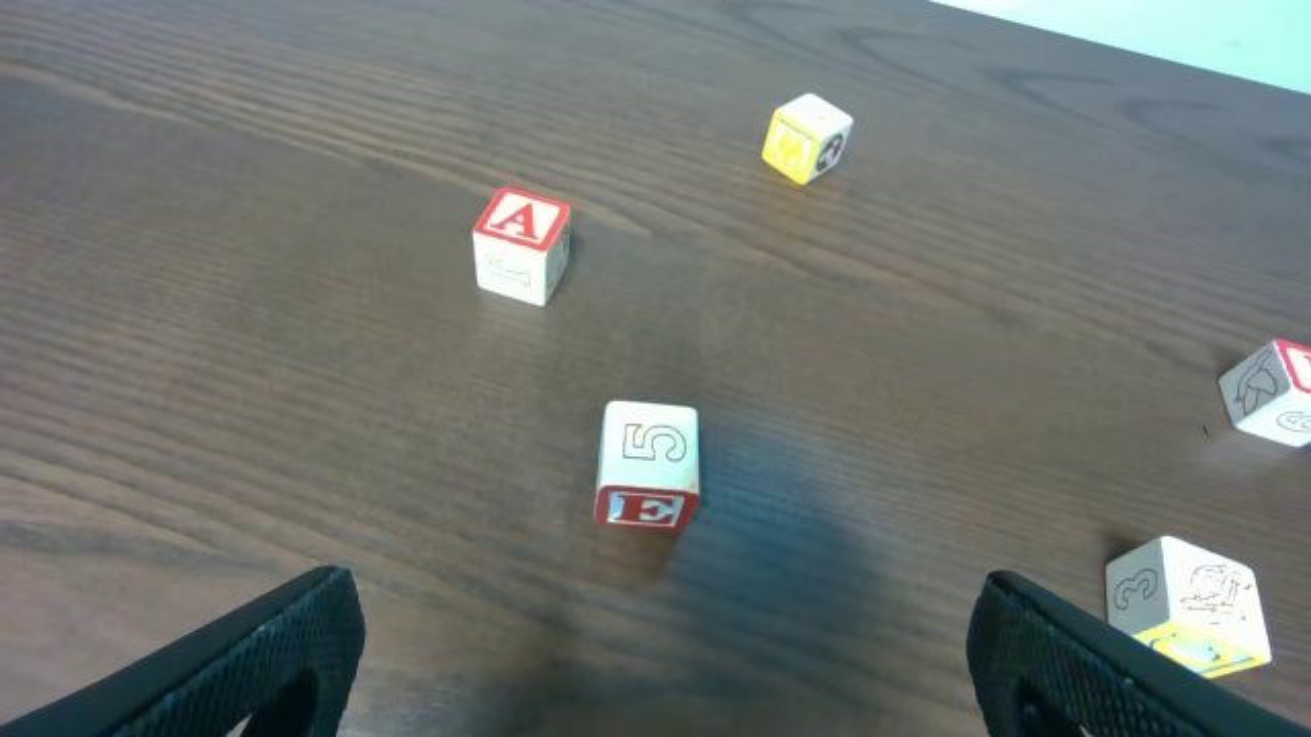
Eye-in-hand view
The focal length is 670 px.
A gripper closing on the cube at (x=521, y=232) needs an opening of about 4cm.
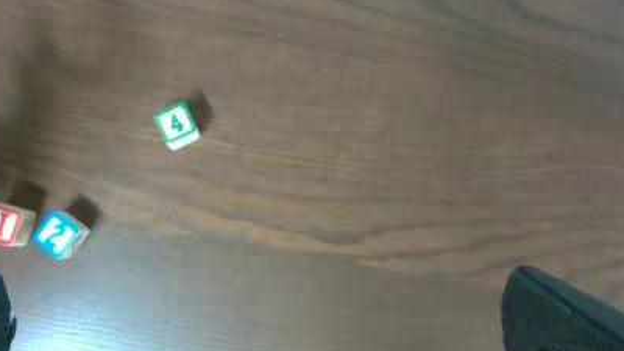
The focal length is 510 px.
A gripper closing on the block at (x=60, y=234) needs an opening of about 4cm.
